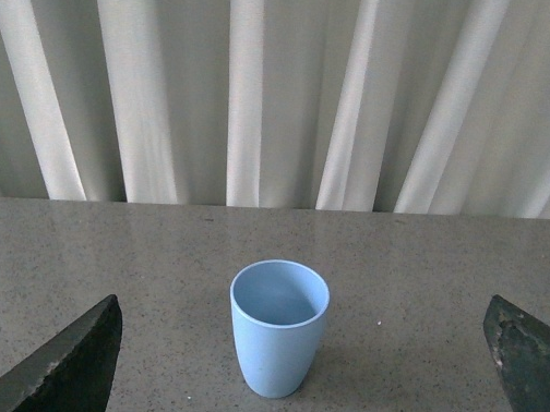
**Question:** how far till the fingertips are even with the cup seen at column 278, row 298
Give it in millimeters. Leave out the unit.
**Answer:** 230

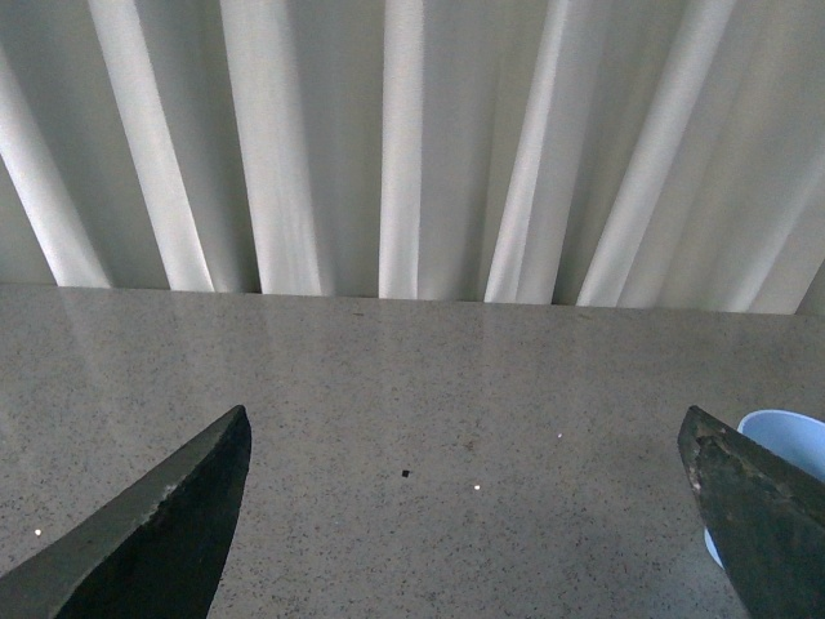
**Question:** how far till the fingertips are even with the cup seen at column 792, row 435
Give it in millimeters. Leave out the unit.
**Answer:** 184

